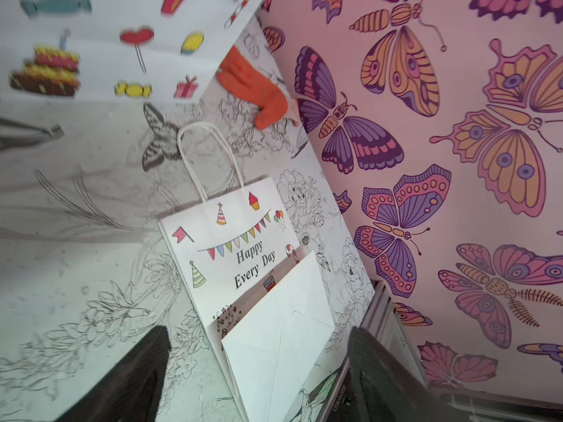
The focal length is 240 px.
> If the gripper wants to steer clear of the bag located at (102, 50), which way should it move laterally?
Right
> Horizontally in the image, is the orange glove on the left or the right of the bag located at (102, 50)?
Right
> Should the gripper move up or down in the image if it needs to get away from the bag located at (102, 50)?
Down
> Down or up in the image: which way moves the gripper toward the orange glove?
Up
